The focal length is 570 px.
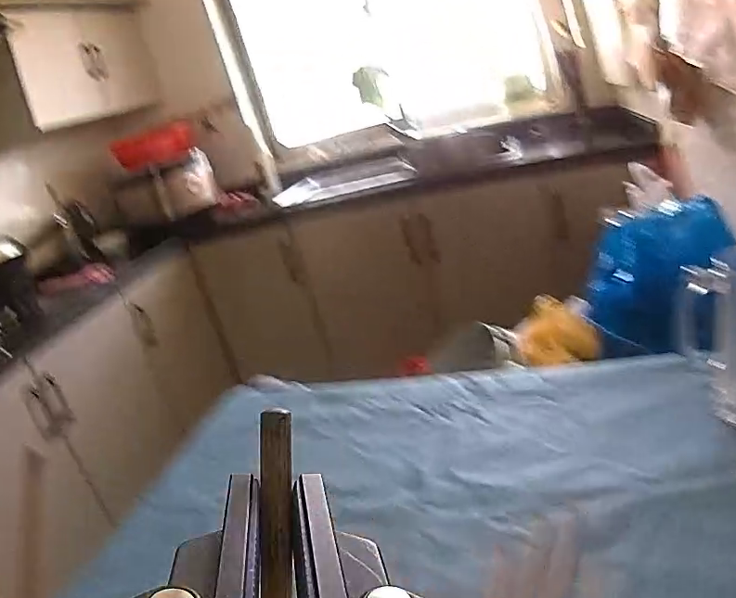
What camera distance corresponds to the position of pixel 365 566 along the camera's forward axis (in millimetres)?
90

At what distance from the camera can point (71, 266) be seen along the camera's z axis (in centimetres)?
171.7

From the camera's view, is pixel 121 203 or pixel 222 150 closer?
pixel 121 203

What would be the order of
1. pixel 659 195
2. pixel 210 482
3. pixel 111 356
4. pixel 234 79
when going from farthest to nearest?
pixel 234 79 → pixel 111 356 → pixel 659 195 → pixel 210 482

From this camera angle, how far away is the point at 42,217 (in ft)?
5.931

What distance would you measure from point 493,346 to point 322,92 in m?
1.502

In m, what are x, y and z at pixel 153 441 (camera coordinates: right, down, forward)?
(-0.589, 0.396, 1.466)

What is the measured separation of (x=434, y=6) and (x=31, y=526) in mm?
2052

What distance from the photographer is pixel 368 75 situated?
1.777 m

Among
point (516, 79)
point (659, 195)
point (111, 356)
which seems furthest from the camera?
point (516, 79)

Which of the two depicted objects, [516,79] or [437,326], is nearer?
[437,326]

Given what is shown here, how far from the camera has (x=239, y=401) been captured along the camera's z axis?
0.728 metres

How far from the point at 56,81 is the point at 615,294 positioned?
67.51 inches

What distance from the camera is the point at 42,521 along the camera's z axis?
3.400 ft

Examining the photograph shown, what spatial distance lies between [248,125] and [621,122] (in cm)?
137.0

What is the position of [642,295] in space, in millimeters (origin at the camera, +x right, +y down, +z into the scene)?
(406, -12, 769)

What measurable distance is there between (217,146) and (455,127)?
0.938 m

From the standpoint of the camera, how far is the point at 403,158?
192.6 cm

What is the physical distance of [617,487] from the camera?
17.09 inches

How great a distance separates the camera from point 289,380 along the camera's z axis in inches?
74.34

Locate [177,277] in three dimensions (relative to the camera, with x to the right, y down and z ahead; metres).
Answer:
(-0.582, -0.070, 1.686)

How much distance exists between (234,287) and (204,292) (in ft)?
0.370
